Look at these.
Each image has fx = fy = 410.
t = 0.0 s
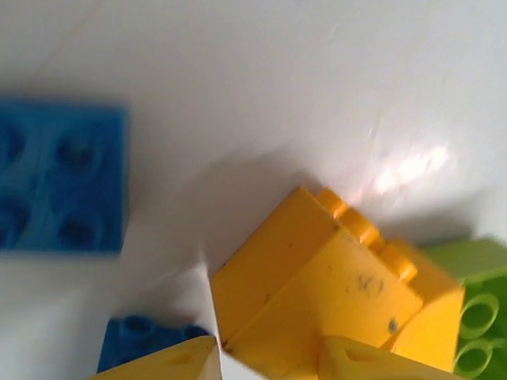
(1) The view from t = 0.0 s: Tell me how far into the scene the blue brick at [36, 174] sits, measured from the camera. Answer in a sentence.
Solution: Its depth is about 0.077 meters.
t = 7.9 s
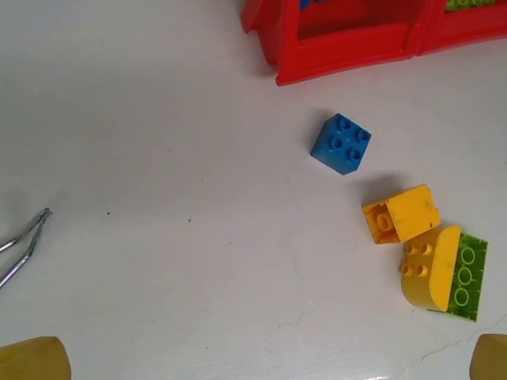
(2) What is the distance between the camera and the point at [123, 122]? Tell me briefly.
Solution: Estimated at 0.263 meters.
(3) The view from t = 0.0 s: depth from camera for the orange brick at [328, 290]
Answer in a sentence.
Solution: It's 0.085 meters away.
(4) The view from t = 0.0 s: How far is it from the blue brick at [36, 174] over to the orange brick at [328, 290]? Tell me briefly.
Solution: approx 0.063 meters
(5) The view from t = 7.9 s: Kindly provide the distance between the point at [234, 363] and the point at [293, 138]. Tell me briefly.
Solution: Approximately 0.161 meters.
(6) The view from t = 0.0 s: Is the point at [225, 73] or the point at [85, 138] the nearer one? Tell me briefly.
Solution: The point at [85, 138], by the look of it.
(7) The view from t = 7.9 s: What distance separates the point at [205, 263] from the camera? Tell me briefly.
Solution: 0.264 meters.
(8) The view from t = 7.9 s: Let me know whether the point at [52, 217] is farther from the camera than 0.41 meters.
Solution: no
